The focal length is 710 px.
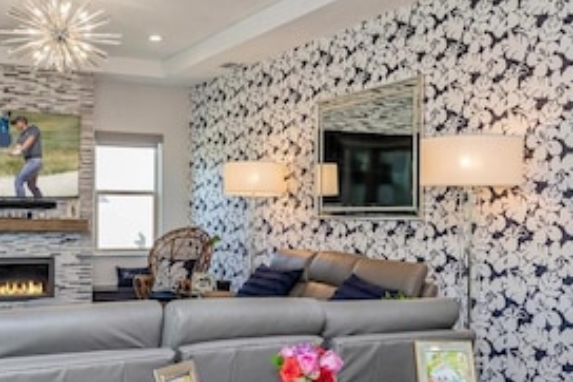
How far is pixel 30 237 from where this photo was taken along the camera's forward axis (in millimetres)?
7345

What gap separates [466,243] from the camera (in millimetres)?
4844

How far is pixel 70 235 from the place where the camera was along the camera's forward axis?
757 centimetres

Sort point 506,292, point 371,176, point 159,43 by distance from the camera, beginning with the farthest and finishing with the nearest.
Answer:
point 159,43
point 371,176
point 506,292

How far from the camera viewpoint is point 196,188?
8.65 metres

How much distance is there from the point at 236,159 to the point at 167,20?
1975 mm

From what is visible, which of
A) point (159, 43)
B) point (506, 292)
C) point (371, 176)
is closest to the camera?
point (506, 292)

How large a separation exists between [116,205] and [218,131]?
4.89 ft

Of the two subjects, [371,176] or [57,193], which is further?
[57,193]

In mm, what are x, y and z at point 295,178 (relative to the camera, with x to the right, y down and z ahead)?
(59, -111, 6874)

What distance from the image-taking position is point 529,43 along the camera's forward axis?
184 inches

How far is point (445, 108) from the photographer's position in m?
5.28

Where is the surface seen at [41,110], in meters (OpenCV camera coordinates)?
(-2.66, -0.87, 7.45)

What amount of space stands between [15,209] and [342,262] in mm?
3713

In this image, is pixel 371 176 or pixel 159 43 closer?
pixel 371 176

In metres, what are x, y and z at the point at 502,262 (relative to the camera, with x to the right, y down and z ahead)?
(1.32, 0.46, 4.79)

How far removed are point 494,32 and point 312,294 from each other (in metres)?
2.31

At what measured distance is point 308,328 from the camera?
2.72 m

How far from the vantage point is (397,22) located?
226 inches

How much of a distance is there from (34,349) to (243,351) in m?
0.73

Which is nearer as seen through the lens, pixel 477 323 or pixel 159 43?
pixel 477 323

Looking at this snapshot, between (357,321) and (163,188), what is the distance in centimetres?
602

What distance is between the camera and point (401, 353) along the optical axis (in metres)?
2.90
